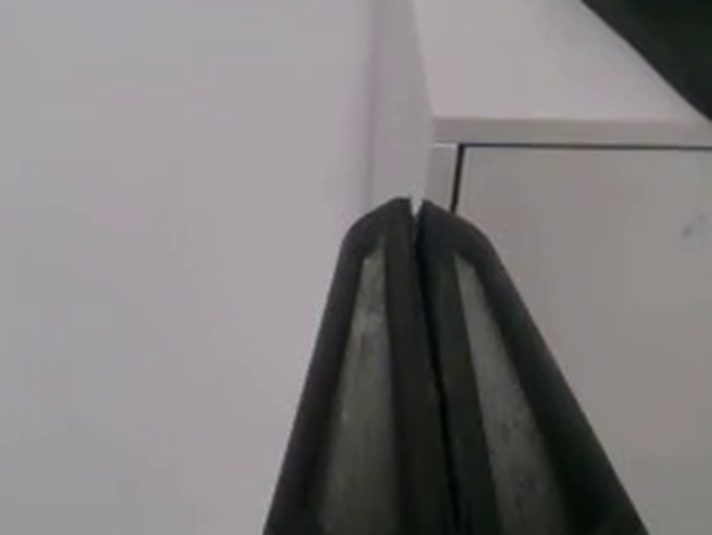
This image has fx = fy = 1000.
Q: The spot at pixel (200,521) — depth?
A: It's roughly 82.2 cm from the lens.
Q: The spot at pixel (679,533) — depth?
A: It's roughly 43.7 cm from the lens.
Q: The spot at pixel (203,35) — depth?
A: It's roughly 56.2 cm from the lens.
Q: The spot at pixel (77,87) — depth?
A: It's roughly 57.6 cm from the lens.
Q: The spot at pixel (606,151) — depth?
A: It's roughly 31.0 cm from the lens.
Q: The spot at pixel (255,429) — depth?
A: It's roughly 75.5 cm from the lens.
